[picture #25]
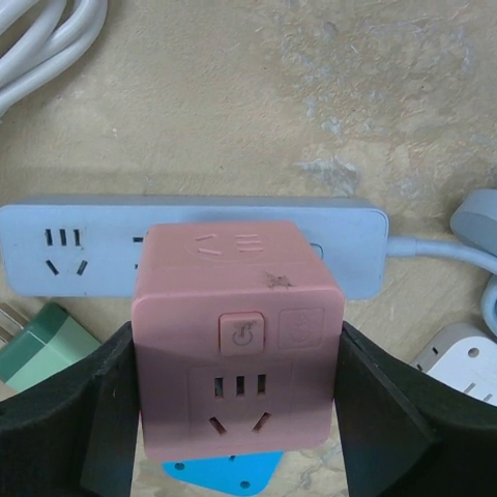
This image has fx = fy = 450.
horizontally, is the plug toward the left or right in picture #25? left
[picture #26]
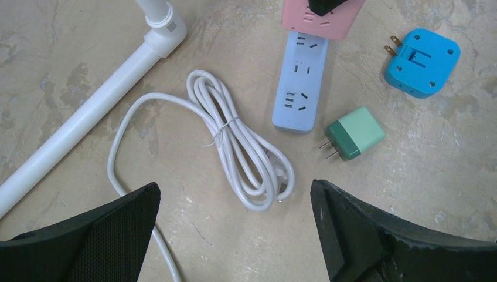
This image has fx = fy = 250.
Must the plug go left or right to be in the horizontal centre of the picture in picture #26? left
